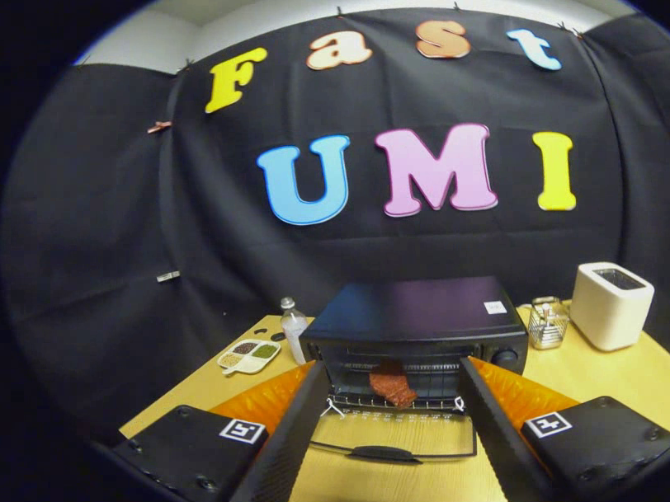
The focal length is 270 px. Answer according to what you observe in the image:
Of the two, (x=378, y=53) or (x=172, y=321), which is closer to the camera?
(x=378, y=53)

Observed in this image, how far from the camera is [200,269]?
3.165 feet

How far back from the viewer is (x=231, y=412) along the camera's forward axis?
8.5 centimetres

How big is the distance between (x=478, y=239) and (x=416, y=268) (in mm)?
225

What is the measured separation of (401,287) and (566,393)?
1.301 ft

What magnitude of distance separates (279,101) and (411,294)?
85.9 centimetres

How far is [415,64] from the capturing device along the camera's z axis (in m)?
0.666

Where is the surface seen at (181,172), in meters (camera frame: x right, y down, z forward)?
(-0.657, -0.363, 0.947)

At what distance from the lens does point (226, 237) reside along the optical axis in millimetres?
922

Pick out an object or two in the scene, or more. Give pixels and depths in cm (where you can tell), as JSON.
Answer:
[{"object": "wire basket", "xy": [548, 321]}, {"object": "wire rack", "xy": [430, 389]}, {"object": "bottle", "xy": [295, 328]}, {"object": "counter", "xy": [644, 376]}, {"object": "white toaster", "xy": [609, 304], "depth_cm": 29.3}, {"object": "dish", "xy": [248, 355], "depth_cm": 61.6}]

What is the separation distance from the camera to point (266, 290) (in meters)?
0.943

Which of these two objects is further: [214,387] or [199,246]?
[199,246]

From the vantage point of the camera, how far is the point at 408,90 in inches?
27.51

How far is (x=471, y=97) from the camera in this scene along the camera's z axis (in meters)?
0.647

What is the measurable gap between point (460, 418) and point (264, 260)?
78.8 centimetres

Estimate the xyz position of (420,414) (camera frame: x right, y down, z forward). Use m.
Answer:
(0.123, 0.306, 0.346)

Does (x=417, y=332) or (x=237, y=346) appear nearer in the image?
(x=417, y=332)

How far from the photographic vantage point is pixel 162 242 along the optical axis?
0.908 meters
